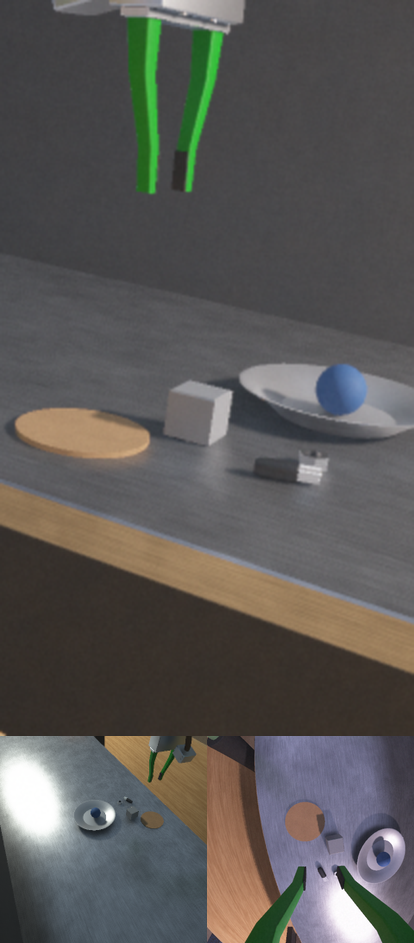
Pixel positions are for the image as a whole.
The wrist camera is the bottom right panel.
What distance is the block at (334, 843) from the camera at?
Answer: 26.4 cm
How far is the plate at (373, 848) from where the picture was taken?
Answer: 30.4 cm
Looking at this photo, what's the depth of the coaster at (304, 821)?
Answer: 28.1 cm
